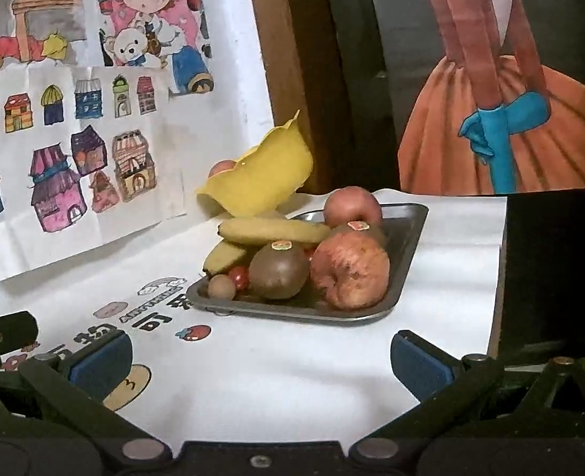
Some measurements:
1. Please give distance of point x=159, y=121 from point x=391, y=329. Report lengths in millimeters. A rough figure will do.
roughly 497 millimetres
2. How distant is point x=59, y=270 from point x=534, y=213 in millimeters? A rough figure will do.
roughly 1025 millimetres
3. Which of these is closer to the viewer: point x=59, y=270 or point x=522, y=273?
point x=59, y=270
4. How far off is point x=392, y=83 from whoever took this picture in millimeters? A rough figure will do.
roughly 872 millimetres
